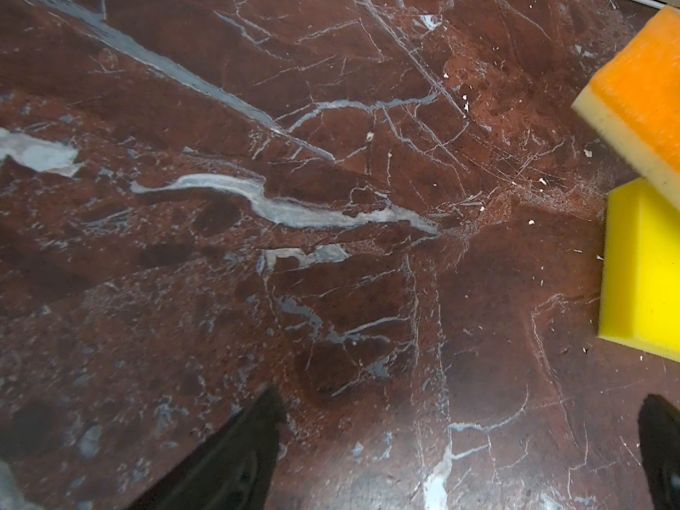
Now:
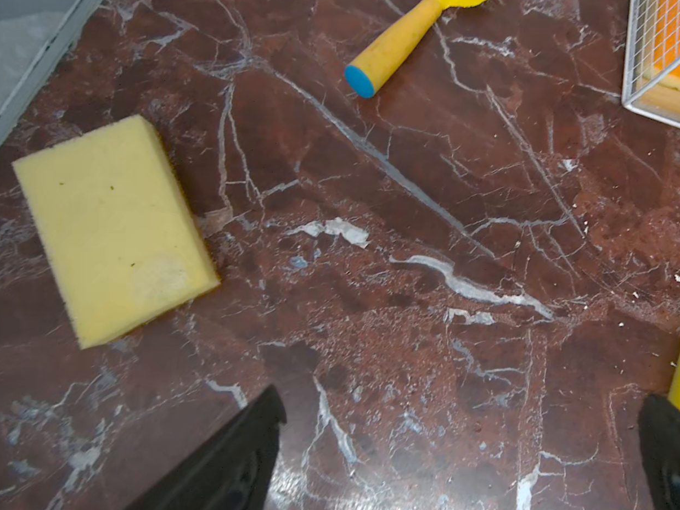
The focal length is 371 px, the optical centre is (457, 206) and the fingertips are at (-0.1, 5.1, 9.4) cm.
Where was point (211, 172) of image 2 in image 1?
out of view
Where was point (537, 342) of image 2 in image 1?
[420, 271]
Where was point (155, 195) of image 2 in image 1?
out of view
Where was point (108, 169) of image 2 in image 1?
out of view
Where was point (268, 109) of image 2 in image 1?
out of view
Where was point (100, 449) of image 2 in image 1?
out of view
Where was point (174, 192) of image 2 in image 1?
out of view
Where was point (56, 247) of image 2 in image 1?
out of view
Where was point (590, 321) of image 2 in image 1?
[491, 226]
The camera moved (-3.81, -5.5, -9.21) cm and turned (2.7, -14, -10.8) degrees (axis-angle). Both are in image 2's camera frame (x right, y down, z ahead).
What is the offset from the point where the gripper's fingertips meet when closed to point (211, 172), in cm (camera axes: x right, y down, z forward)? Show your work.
In image 1: out of view, so can't triangulate
Depth: about 25.8 cm
Right of the camera: about -17.2 cm
Down from the camera: about -2.2 cm
Offset = (right, down, depth) - fingertips = (-17.2, -2.2, 25.8) - (-0.1, 5.1, 9.4) = (-17.1, -7.3, 16.4) cm
Between the fingers? no
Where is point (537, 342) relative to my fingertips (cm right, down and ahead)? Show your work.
In image 1: (420, 271)
Lens distortion: small, but non-square pixels can throw off triangulation
Depth: about 27.1 cm
Right of the camera: about 5.8 cm
Down from the camera: about 9.3 cm
Offset = (right, down, depth) - fingertips = (5.8, 9.3, 27.1) - (-0.1, 5.1, 9.4) = (5.9, 4.2, 17.7) cm
Between the fingers? no
